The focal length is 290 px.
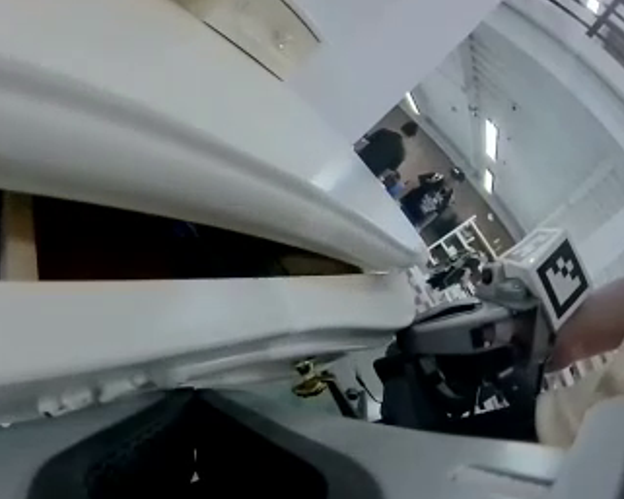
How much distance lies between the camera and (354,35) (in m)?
0.573

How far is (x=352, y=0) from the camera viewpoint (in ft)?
1.612

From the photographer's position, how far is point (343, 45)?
57.8 centimetres

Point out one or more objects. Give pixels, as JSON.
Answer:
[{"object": "drawer", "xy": [177, 325]}]

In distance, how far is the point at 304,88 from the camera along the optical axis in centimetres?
62.6

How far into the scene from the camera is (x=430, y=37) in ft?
2.317
